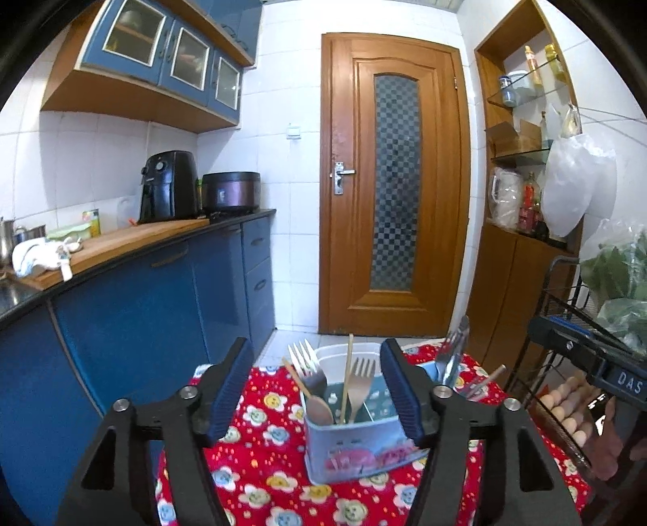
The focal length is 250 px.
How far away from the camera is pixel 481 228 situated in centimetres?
117.2

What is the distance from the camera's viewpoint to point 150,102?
2.070 feet

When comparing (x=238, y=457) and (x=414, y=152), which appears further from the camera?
(x=414, y=152)

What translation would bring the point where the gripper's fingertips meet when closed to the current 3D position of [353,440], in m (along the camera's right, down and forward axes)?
(0.034, 0.120, 0.070)

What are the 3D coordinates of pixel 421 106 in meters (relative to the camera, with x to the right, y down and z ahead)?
(0.575, -0.959, 1.073)

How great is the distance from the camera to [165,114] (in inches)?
32.23

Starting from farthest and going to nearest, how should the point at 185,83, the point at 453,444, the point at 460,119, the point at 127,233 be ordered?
the point at 460,119 > the point at 185,83 > the point at 127,233 > the point at 453,444

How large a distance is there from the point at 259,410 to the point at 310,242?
3.764 feet

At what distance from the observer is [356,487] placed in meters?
0.216

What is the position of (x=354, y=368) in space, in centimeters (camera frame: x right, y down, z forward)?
(3.7, 9.5, 24.7)

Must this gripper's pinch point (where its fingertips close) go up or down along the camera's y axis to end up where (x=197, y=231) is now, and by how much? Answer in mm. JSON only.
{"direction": "up", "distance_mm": 172}

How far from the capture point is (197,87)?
76.0cm

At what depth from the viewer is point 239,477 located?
23.5cm

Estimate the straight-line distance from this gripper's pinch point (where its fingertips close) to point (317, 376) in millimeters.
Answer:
129

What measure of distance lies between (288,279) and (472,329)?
3.710 ft

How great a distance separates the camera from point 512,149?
78.2 cm

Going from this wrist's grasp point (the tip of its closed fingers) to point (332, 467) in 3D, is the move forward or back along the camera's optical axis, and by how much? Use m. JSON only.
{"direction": "forward", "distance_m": 0.085}

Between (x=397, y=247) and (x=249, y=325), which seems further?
(x=397, y=247)

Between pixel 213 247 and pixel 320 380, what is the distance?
2.315 ft

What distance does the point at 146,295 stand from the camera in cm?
49.3

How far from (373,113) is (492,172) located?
2.322 feet

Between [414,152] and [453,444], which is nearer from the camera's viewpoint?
[453,444]

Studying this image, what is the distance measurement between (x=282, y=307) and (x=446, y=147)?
1401mm

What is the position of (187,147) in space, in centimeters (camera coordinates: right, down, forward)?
(-78.7, -78.0, 121.0)

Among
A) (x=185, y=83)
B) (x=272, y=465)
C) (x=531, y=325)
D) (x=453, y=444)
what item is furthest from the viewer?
(x=185, y=83)

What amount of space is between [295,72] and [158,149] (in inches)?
34.77

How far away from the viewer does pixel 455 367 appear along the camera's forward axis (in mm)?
259
